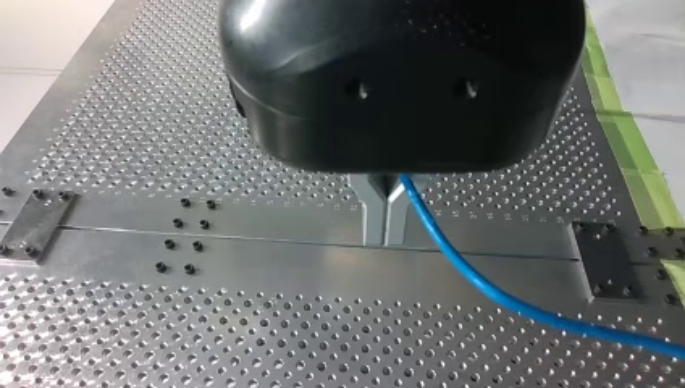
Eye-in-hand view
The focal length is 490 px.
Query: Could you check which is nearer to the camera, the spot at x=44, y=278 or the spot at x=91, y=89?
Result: the spot at x=44, y=278
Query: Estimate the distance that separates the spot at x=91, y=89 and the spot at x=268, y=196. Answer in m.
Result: 0.34 metres
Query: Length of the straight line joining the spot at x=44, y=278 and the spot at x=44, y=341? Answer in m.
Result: 0.07 metres
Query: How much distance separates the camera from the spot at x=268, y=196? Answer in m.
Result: 0.59 metres
